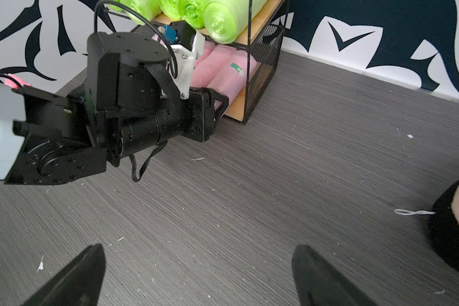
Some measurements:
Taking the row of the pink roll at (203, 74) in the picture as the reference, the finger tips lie below it.
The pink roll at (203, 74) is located 35.0 cm from the end effector's fingertips.
